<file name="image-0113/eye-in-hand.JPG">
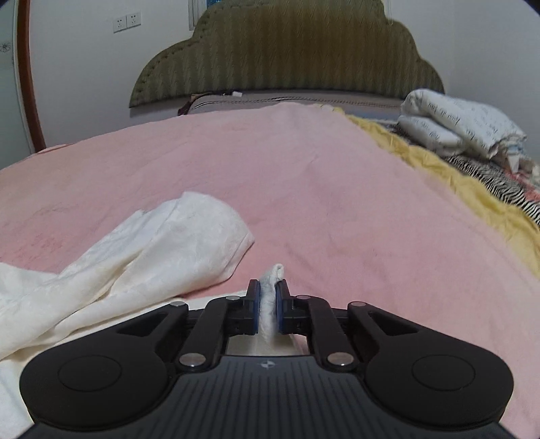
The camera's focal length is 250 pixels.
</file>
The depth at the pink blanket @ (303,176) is 28 centimeters.
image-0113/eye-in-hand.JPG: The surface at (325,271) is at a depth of 18 centimeters.
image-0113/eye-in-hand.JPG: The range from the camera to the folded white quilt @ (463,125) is 45 centimeters.
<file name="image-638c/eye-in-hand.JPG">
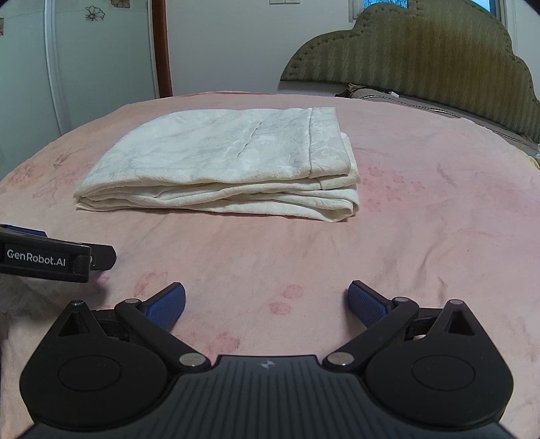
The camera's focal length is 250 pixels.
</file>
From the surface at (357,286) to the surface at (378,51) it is 147 centimeters.
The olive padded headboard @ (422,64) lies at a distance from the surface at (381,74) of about 27 centimeters.
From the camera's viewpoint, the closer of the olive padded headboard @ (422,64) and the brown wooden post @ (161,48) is the olive padded headboard.
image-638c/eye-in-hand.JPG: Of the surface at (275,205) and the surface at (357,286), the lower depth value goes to the surface at (357,286).
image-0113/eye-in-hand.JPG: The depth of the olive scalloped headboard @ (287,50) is 111 centimeters.
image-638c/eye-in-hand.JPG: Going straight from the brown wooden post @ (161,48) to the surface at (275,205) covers 169 centimeters.
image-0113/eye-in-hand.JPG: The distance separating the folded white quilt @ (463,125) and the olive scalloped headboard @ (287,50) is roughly 105 centimeters.
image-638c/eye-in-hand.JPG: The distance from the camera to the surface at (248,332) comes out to 13 centimeters.
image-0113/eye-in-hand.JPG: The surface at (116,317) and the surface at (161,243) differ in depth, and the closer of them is the surface at (116,317).
